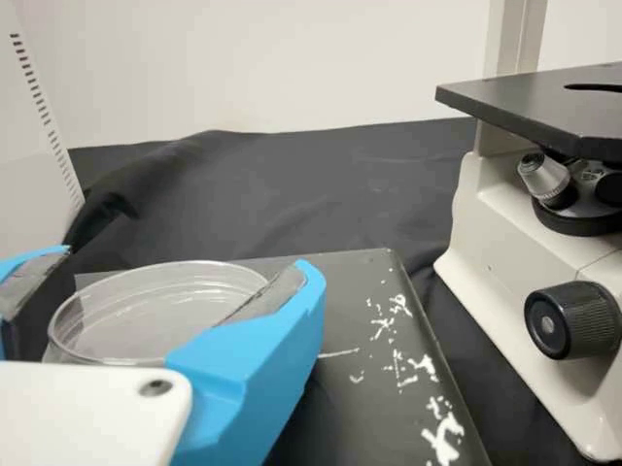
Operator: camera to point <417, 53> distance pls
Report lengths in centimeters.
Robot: 87.6 cm
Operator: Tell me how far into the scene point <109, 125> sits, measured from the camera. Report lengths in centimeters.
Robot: 98.6 cm
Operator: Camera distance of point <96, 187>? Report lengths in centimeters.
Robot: 59.6 cm
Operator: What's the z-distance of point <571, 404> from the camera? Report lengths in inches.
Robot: 10.3 in
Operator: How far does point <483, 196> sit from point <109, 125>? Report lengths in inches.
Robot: 35.6 in
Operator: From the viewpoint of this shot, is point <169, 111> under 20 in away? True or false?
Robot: False
